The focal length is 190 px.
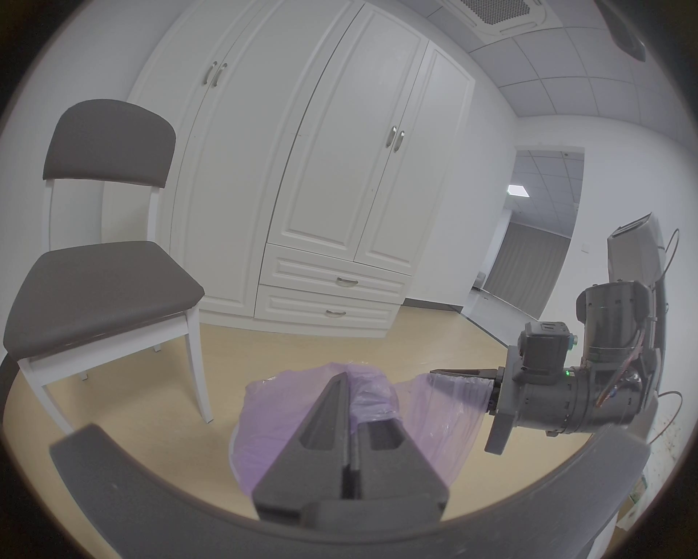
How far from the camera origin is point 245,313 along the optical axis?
80.1 centimetres

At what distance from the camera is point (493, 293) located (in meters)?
4.697

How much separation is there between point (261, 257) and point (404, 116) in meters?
0.900

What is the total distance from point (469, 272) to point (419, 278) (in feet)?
2.777

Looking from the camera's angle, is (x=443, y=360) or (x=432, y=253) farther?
(x=432, y=253)

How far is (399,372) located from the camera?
90.2cm

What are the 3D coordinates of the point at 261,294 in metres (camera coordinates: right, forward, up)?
(-0.385, 0.792, -0.063)

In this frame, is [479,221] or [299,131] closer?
[299,131]

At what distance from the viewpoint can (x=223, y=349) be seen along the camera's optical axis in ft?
2.199

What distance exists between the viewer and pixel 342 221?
791mm

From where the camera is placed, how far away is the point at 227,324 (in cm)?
80.1

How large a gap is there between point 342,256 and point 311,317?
1.115 ft

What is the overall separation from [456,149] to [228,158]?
3.634ft

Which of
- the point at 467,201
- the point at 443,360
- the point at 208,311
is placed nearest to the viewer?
the point at 208,311

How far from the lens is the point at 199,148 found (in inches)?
18.96

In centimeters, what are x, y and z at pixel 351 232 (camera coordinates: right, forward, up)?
(1.4, 82.5, 21.5)

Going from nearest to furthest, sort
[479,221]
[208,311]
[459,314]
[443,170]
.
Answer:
[208,311], [443,170], [479,221], [459,314]

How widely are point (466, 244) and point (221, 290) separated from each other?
7.455 ft

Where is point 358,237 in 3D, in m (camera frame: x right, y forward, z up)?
(0.044, 0.848, 0.194)

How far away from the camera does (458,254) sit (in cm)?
191.6

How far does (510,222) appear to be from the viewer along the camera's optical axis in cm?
454.2

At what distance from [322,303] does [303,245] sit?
0.303 metres
